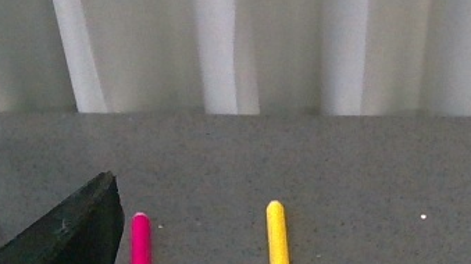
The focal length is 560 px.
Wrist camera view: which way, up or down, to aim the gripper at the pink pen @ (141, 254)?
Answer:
down
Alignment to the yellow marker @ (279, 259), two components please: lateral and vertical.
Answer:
20mm left, 293mm down
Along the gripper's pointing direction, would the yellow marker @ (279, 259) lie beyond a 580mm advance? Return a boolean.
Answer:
false
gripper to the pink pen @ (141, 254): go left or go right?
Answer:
left
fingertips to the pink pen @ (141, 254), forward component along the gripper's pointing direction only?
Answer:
242mm
